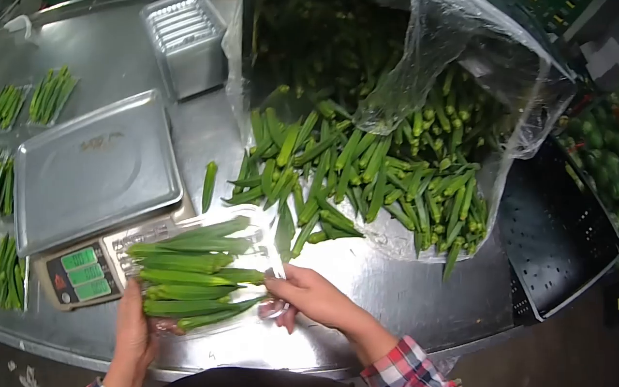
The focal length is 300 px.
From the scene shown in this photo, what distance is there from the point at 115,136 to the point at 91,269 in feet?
0.790

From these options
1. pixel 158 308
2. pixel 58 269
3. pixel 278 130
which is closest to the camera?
pixel 158 308

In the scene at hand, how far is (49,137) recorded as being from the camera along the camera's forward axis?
1.301ft

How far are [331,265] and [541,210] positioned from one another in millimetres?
975

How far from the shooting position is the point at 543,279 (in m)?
0.765

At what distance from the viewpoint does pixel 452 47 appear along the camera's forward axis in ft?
1.216

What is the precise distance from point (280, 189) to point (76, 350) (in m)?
0.512

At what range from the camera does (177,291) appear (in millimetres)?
322

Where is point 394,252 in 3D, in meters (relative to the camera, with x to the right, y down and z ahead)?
(0.172, 0.117, 0.574)

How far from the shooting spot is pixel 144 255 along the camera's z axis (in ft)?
1.093

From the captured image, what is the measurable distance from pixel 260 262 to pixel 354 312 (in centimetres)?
13.4

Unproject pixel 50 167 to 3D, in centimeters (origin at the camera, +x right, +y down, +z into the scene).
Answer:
(-46.3, -5.5, 38.6)

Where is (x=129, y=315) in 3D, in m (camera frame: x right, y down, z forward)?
(-0.216, 0.147, 0.289)

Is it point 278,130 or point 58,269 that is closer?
point 58,269

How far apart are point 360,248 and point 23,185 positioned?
66.2 cm

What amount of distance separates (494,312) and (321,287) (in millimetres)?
524

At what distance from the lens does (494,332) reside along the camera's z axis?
559 mm

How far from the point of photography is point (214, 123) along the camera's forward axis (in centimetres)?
62.0

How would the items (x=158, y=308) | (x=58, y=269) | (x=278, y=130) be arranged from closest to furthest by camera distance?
(x=158, y=308), (x=58, y=269), (x=278, y=130)

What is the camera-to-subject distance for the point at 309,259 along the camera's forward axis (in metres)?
0.540

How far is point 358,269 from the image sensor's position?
0.550 m

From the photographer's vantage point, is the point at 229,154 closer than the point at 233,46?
No
